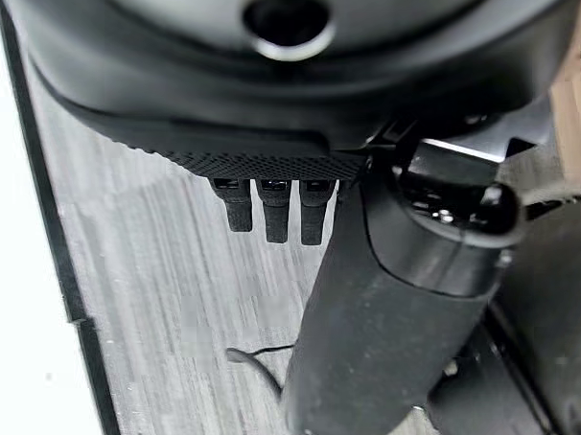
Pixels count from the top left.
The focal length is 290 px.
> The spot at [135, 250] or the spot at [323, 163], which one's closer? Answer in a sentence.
The closer one is the spot at [323, 163].
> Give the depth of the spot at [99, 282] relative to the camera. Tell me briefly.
76.0 cm or so.
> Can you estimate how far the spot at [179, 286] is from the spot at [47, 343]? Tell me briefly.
Straight line: 31.4 cm.
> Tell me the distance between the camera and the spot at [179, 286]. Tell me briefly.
Roughly 72.9 cm from the viewpoint.
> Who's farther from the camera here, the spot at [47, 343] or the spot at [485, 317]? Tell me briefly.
Farther: the spot at [47, 343]
